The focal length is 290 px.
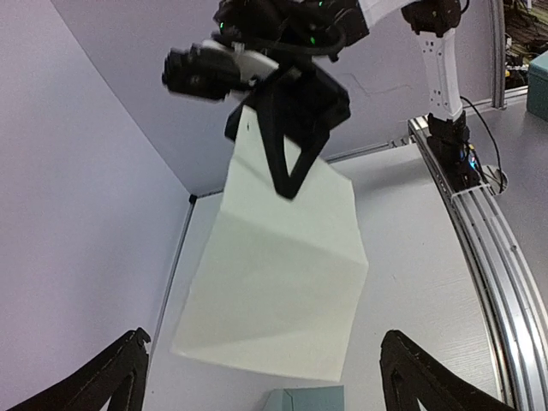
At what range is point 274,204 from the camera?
0.629 feet

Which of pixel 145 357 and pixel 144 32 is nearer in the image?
pixel 145 357

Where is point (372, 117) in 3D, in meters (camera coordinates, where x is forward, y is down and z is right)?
(0.756, -0.231, 0.298)

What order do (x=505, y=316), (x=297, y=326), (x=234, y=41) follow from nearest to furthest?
1. (x=297, y=326)
2. (x=234, y=41)
3. (x=505, y=316)

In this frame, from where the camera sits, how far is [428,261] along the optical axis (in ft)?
1.64

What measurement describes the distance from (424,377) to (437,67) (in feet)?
1.78

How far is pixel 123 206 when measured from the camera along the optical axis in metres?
0.69

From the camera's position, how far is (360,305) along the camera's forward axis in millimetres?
506

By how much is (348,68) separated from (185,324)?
691 mm

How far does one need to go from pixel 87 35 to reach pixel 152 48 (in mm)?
199

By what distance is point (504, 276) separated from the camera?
393 mm

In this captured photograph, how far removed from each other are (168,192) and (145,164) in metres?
0.12

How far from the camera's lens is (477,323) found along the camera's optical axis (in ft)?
1.24

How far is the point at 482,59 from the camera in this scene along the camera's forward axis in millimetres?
589

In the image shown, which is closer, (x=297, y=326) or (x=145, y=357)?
(x=145, y=357)

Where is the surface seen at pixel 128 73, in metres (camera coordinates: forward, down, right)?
(0.675, -0.342, -0.368)

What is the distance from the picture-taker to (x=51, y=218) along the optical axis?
485mm

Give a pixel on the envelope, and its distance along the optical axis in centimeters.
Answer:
(278, 282), 17.8 centimeters
